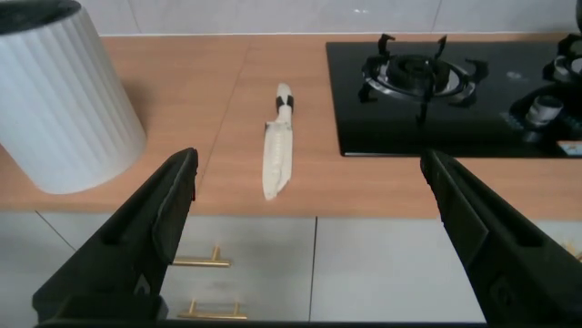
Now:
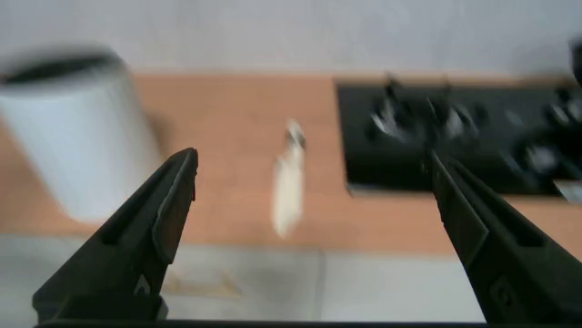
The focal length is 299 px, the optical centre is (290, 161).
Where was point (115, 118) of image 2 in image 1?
[81, 77]
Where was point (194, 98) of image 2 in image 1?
[174, 62]
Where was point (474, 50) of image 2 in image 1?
[472, 6]
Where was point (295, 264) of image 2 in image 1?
[288, 232]
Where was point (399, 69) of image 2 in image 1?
[393, 28]
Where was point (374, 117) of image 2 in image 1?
[367, 77]
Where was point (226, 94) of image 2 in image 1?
[210, 57]
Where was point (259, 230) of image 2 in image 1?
[249, 197]
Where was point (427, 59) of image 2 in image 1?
[423, 17]
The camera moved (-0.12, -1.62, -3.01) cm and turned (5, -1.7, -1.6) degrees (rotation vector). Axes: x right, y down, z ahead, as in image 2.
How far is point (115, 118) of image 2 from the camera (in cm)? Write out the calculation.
In image 1: (81, 77)
Lens distortion: small
Corrected for the turn = (81, 77) rotated by (-5, 1.7, 1.6) degrees = (100, 100)
Shift in y = 100 - 118 = -18 px
Pixels from centre = 100 - 161 = -61 px
Depth = (focal length · move down - pixels from centre · move ahead) / shift = (299 · (-1.62) - (-61) · (-3.01)) / (-18) = (-484.38 - 183.61) / (-18) = -667.99 / (-18) = 37.1 cm
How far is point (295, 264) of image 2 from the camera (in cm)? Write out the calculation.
In image 1: (288, 232)
Lens distortion: small
Corrected for the turn = (288, 232) rotated by (-5, 1.7, 1.6) degrees = (295, 260)
Shift in y = 260 - 264 = -4 px, too small to triangulate
Estimated depth ≈ 48.5 cm
